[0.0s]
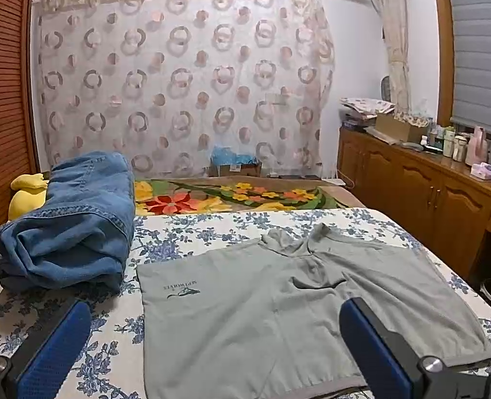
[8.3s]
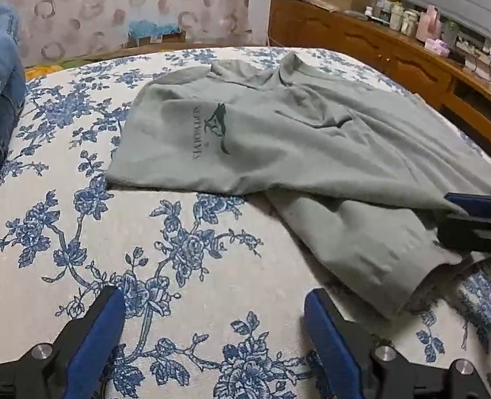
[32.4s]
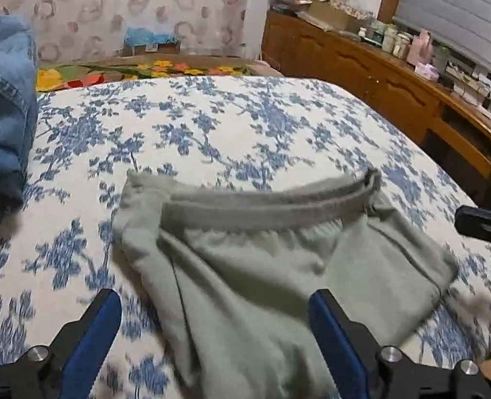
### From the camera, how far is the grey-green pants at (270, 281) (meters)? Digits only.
0.14

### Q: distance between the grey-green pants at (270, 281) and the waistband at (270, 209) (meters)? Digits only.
0.05

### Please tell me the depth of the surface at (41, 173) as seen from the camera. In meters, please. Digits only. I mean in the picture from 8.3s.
0.17

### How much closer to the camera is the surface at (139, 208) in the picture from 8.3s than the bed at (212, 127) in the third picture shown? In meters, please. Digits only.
0.15

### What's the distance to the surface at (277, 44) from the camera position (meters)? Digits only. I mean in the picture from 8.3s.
2.09

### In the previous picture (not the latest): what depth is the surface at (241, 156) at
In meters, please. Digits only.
0.18

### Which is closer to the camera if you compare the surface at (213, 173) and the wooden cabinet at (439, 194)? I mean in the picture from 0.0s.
wooden cabinet at (439, 194)

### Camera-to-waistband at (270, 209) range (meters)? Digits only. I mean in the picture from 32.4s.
0.17

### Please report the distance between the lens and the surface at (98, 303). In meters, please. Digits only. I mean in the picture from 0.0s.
0.30

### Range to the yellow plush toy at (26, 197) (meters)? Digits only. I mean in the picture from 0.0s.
0.87

